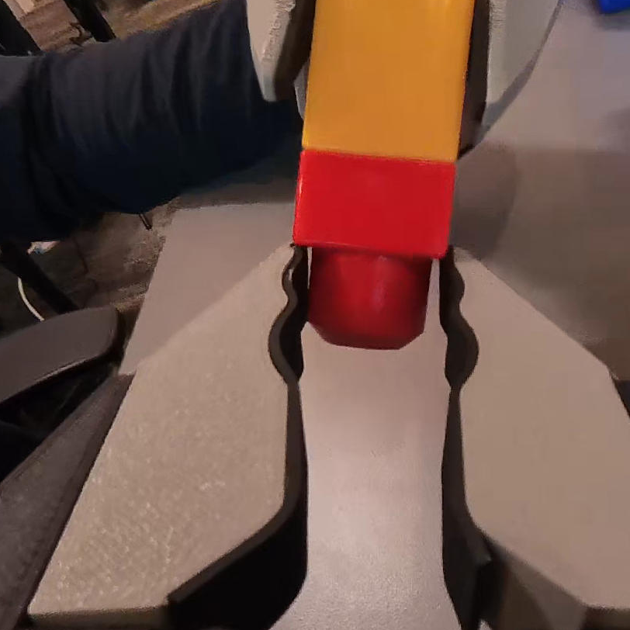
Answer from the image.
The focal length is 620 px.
At what distance from the camera does pixel (385, 8) appear? Measure in centimetres. Roughly is fine.
12
If I'm looking through this camera, how far away is pixel (245, 178)? Measure in centimetres. Roughly is fine.
38
Identify the one closer to the camera: pixel (228, 546) or pixel (413, 532).
pixel (228, 546)
closest to cam between pixel (22, 203) and pixel (407, 499)?
pixel (407, 499)
What is the distance between the camera and pixel (226, 205)? Measure in centimetres. Roughly is fine.
37
